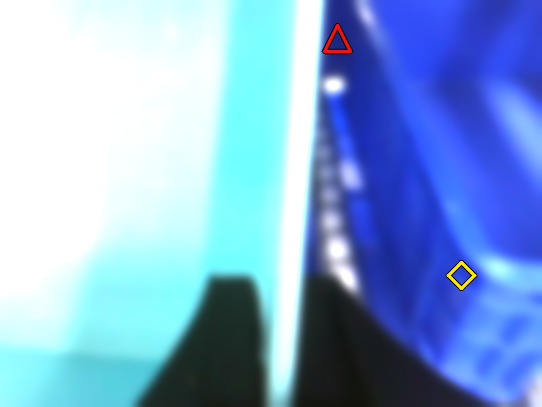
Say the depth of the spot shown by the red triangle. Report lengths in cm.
54.9
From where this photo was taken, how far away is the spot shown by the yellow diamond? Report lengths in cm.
24.1
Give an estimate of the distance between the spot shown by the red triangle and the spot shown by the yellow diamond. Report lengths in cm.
39.5
